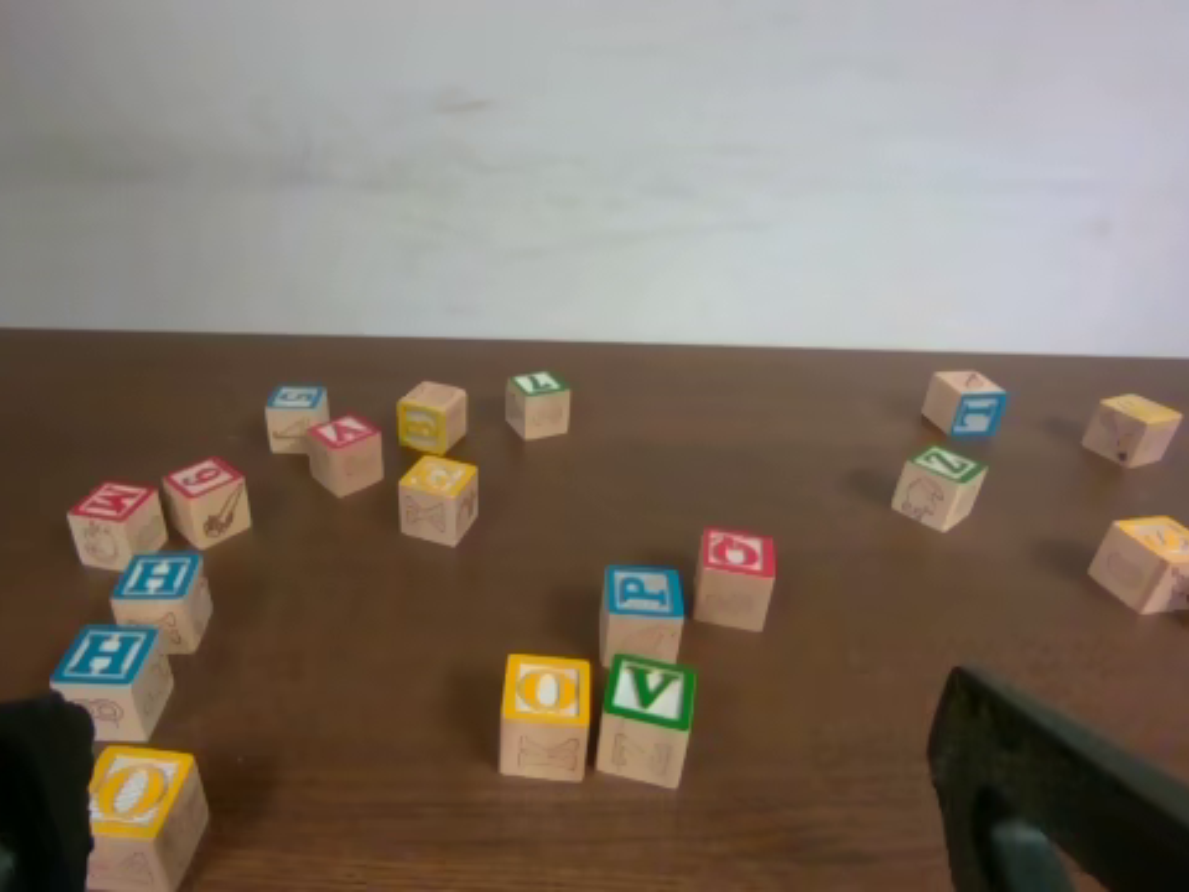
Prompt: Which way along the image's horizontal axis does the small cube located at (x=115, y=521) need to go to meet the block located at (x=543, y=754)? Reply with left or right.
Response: right

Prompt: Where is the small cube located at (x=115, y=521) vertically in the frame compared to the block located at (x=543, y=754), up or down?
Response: up

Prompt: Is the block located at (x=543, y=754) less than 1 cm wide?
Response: nope

